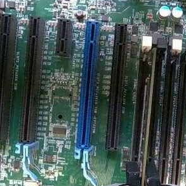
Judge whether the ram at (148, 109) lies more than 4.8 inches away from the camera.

yes

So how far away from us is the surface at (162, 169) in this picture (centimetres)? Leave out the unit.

17.7

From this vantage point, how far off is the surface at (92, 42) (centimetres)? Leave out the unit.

17.7

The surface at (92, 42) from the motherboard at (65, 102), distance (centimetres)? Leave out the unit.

4.8

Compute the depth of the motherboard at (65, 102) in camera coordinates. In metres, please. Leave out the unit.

0.188

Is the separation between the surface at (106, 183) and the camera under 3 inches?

no

